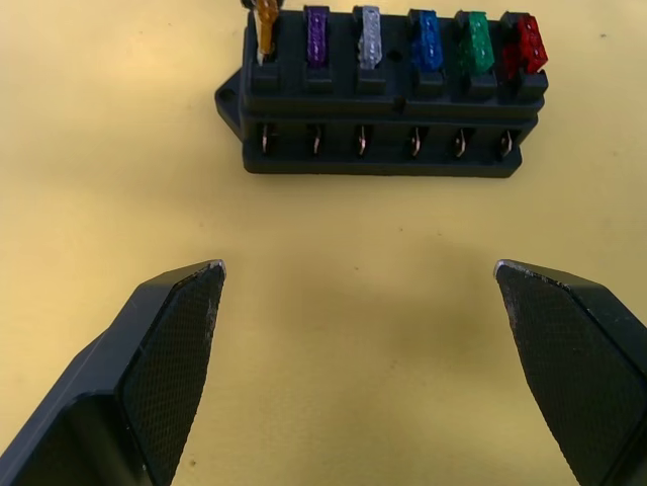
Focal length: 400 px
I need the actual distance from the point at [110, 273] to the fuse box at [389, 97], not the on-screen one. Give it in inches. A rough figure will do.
4 inches
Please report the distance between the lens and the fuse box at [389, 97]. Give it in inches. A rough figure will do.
4 inches
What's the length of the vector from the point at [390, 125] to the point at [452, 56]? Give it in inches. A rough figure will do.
1 inch
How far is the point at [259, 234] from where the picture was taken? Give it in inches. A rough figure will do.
5 inches
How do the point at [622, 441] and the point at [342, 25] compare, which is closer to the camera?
The point at [622, 441]
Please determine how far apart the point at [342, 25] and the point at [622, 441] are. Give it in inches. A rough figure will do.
5 inches
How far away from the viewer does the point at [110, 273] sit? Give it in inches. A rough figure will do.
5 inches
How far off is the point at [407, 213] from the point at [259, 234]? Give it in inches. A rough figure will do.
2 inches
